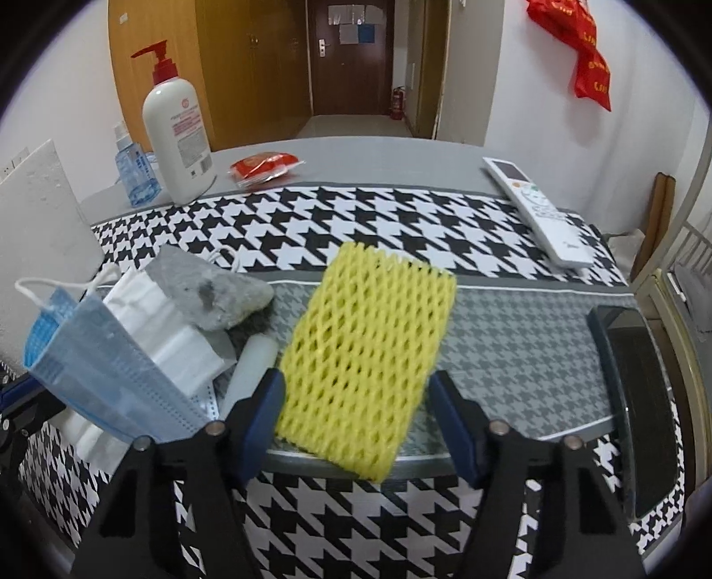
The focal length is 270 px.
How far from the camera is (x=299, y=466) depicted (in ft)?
0.354

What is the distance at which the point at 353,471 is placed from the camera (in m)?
0.101

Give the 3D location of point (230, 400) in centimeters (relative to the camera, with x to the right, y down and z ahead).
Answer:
(-6.0, 4.6, 11.4)

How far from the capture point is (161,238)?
21.7cm

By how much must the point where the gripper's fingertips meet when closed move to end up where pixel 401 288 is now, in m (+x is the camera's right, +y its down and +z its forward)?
(0.022, -0.044, 0.008)

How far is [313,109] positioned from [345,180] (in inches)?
145.39

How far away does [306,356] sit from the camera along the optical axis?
4.90 inches

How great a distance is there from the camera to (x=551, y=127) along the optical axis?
803 mm

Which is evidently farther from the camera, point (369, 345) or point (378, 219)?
point (378, 219)

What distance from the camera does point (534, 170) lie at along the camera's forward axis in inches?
39.56

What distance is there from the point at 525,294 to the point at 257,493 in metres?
0.204

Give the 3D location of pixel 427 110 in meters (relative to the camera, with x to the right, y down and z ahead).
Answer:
(0.671, -1.815, 2.037)

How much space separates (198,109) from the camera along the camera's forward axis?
8.30 inches

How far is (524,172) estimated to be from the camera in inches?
40.26

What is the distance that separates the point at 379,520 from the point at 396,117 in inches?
145.02

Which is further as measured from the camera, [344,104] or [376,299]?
[344,104]

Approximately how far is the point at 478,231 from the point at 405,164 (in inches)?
5.40

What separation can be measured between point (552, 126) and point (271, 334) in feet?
4.624

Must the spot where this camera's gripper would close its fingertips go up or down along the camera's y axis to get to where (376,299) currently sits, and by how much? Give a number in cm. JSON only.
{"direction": "up", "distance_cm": 3.8}

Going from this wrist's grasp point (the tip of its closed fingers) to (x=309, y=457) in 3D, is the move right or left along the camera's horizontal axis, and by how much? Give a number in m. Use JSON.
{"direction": "left", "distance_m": 0.023}

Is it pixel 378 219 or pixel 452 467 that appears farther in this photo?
pixel 378 219

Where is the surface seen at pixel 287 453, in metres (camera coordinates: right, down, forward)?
(-0.032, 0.070, 0.111)

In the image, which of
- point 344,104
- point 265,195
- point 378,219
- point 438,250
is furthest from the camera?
point 344,104

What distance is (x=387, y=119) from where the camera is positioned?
2.844m

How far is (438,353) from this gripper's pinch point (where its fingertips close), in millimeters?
47

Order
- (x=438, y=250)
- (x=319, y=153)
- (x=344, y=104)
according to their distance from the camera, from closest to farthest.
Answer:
(x=438, y=250) < (x=319, y=153) < (x=344, y=104)

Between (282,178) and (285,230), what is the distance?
0.100 metres
